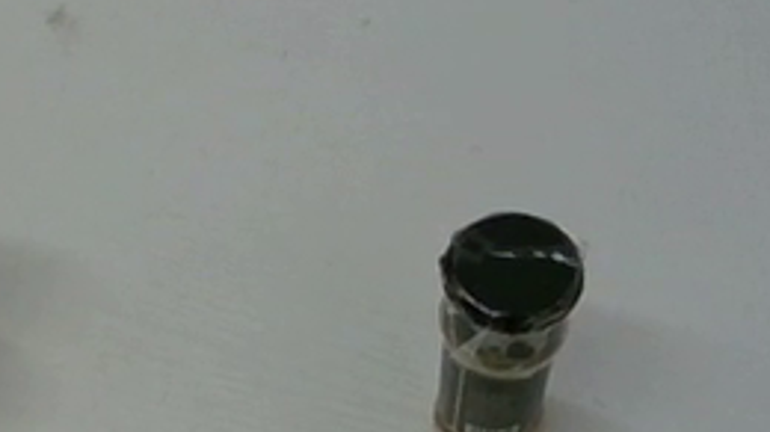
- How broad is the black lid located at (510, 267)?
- The black lid located at (510, 267): about 4.0 cm.
